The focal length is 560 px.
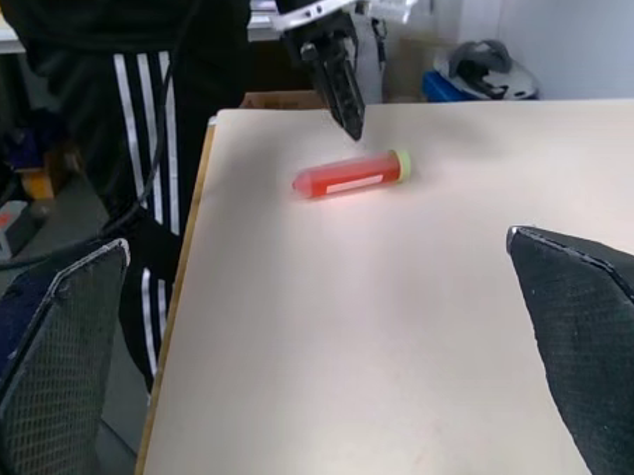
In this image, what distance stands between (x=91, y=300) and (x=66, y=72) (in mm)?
799

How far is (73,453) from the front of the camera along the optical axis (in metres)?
0.072

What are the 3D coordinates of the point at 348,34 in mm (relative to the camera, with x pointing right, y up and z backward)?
(26, 174, -468)

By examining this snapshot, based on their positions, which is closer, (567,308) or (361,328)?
(567,308)

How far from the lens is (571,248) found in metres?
0.088

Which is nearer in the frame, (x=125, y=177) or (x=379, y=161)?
(x=379, y=161)

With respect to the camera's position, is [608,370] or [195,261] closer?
[608,370]

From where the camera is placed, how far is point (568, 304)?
89 millimetres

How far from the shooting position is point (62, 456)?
69mm

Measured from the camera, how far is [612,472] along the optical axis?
79 mm

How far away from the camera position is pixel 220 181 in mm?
546

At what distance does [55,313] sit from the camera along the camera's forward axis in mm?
68

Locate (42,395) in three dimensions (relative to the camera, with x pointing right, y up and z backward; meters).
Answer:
(-0.033, -0.019, -0.064)

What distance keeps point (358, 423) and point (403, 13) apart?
318 millimetres

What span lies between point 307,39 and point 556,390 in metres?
0.417

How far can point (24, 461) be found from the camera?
6.0 centimetres

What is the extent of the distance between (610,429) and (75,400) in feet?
0.238

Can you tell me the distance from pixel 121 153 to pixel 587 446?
829 millimetres

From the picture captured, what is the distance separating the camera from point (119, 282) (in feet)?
0.317

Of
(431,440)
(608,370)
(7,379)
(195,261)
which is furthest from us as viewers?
(195,261)

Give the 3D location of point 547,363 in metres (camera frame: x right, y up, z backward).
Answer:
(0.039, -0.021, -0.098)

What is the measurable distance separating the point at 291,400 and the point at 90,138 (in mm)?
649

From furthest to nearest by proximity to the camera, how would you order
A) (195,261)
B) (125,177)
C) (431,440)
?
1. (125,177)
2. (195,261)
3. (431,440)
